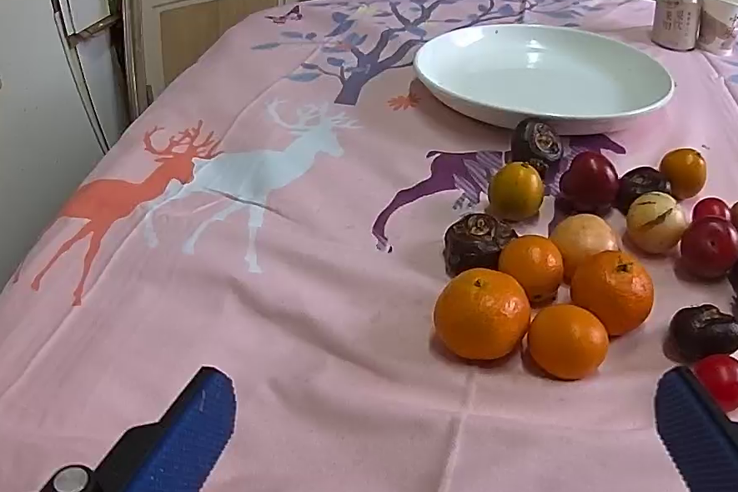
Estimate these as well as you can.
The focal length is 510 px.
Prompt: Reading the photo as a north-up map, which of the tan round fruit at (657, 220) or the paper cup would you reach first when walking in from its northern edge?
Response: The paper cup.

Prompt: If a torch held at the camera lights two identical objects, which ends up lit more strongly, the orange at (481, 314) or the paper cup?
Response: The orange.

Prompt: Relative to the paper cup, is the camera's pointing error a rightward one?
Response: No.

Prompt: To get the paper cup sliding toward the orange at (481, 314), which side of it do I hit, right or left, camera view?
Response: Right.

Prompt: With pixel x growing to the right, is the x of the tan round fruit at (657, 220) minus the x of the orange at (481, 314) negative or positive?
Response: Positive.

